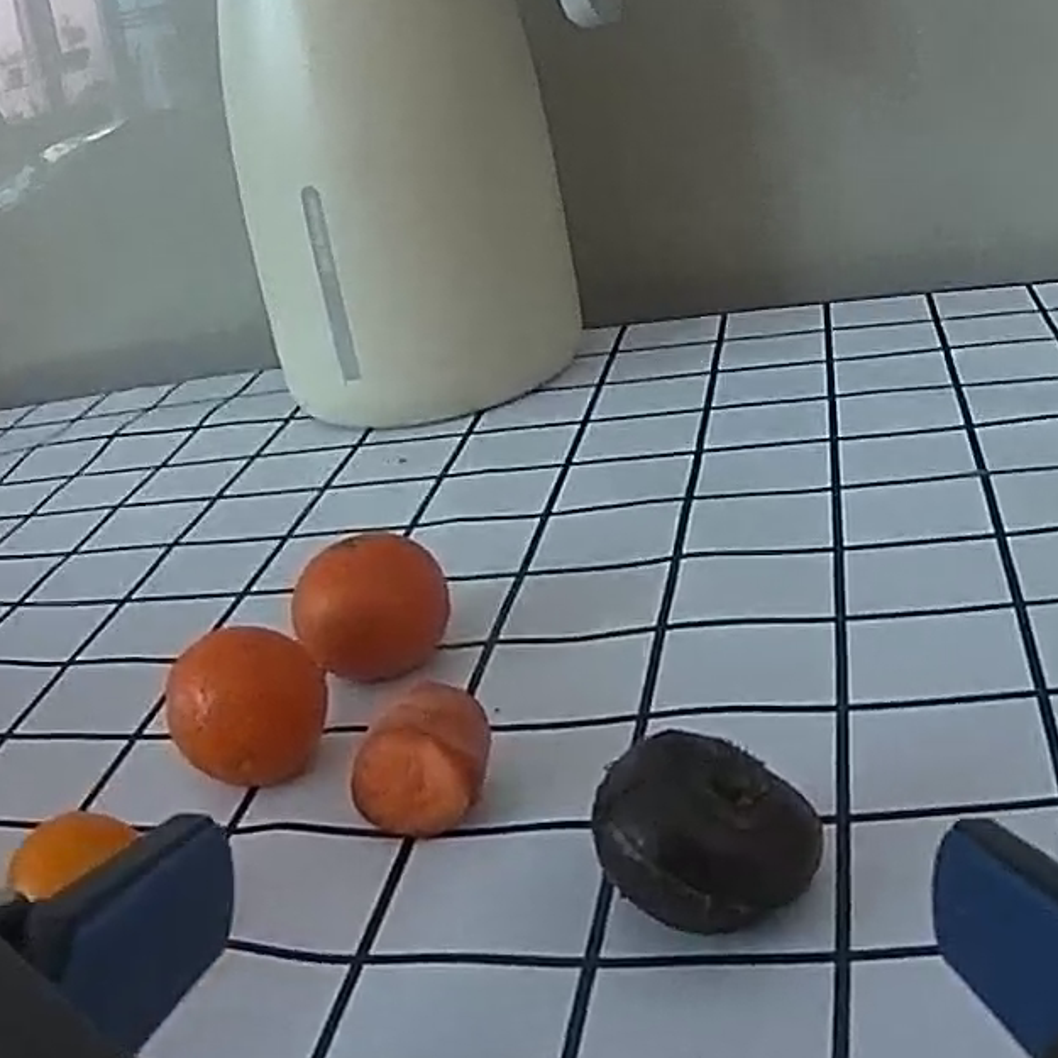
(1) A scan reads the image's pixels row by row starting from the top. Which does it reach first, the dark brown fruit at x=708, y=840 or the cream thermal jug?
1: the dark brown fruit 2: the cream thermal jug
Solution: 2: the cream thermal jug
(2) After a horizontal flip (left swapped with right), which half of the image would the dark brown fruit at x=708, y=840 be in, right or left?
1: left 2: right
Solution: 1: left
(3) To approach the cream thermal jug from the side away from the dark brown fruit at x=708, y=840, do I come in from the left or right, in the camera view?
1: left 2: right
Solution: 1: left
(4) Judging sizes from this photo as if everything were the same distance away, would you overestimate or underestimate the size of the dark brown fruit at x=708, y=840 relative to the cream thermal jug?
1: underestimate 2: overestimate
Solution: 2: overestimate
(5) If this photo were flipped upside down, would the dark brown fruit at x=708, y=840 appear below the cream thermal jug?
1: no 2: yes
Solution: 1: no
